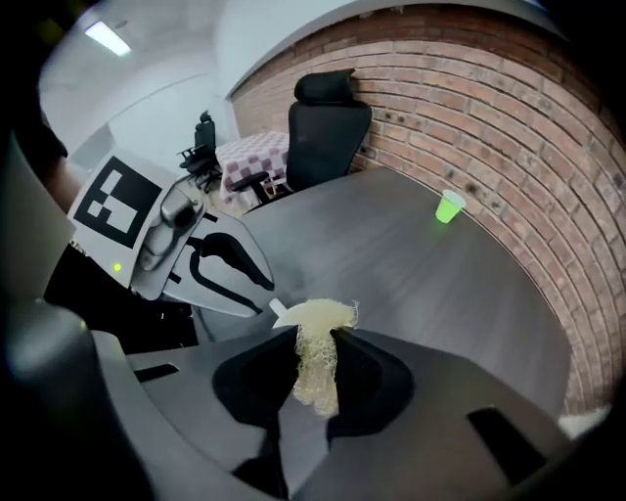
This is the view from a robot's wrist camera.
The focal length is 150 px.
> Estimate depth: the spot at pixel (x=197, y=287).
117 millimetres
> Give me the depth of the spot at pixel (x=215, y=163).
2263 millimetres
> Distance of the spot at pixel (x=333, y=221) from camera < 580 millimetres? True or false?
true
